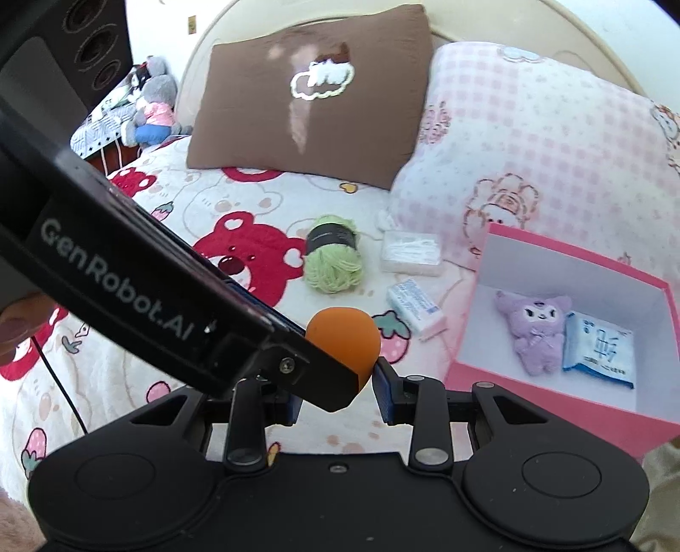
camera-to-point 298,145 distance - 61.4 centimeters.
line length point 312,208 to point 229,159 - 31.6 centimeters.
camera depth of point 193,70 - 89.2 centimeters.
